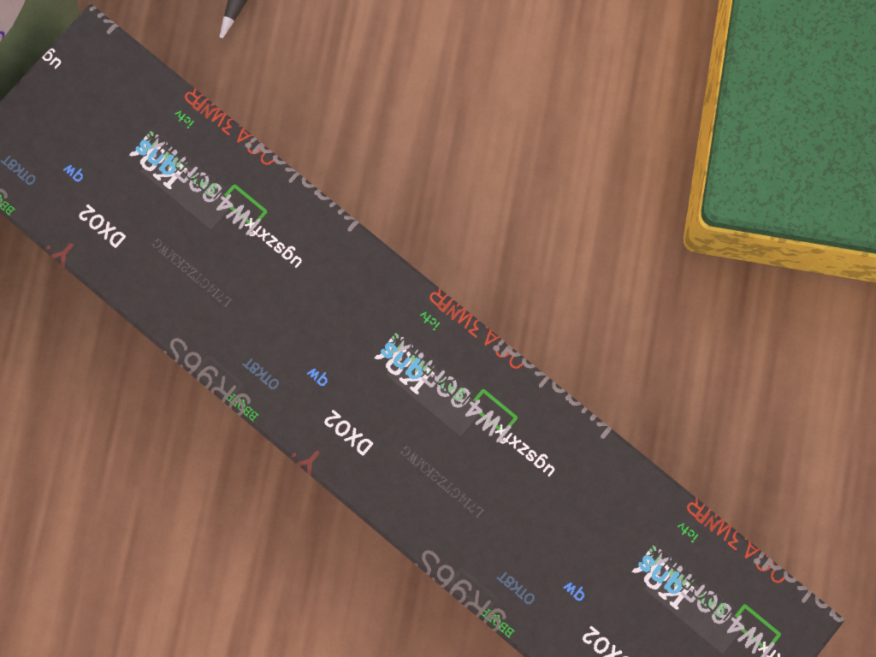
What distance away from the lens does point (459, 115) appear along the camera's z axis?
35.6 cm

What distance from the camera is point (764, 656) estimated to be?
298mm

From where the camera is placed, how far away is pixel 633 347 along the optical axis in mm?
346

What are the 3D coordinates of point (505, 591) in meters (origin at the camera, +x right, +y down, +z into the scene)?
(0.013, 0.052, 0.301)

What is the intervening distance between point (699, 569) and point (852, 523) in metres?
0.056

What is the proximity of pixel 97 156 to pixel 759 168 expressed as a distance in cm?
13.9

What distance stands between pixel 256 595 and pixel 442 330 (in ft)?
0.254

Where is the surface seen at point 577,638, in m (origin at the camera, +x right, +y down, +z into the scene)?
(0.028, 0.061, 0.299)

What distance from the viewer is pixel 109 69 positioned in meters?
0.320

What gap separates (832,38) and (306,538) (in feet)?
0.519

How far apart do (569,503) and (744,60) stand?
0.102 metres

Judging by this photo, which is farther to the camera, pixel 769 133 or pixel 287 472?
pixel 287 472

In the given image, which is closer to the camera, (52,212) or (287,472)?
(52,212)

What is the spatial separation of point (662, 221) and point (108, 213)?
0.412ft

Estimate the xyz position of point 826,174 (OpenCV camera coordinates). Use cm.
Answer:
(8.2, -3.2, 32.0)

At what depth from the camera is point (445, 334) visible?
12.19 inches

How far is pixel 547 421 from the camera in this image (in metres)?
0.306

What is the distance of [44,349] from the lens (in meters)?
0.348

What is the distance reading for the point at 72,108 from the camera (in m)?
0.318

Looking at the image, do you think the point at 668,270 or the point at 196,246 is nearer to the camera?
the point at 196,246

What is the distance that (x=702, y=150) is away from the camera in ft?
1.113
